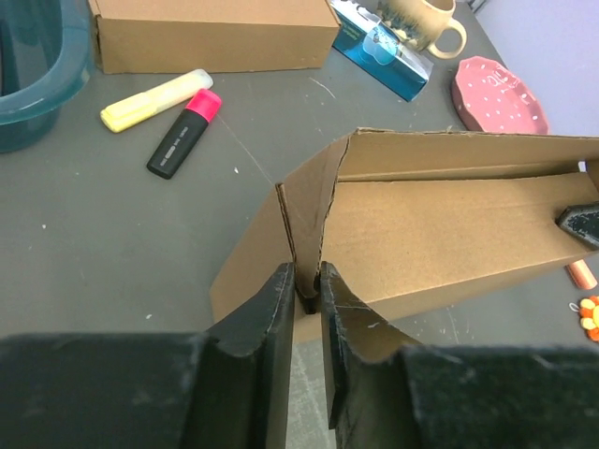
If a grasp were aimed at the exact centre of this view, on which side of the gripper would the box at <156, 36> be, left or right? Return JSON.

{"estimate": "left"}

Which side should I shove the box at <156, 36> from, right or left, so it slides out of the frame across the closer side edge? Return JSON.

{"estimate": "right"}

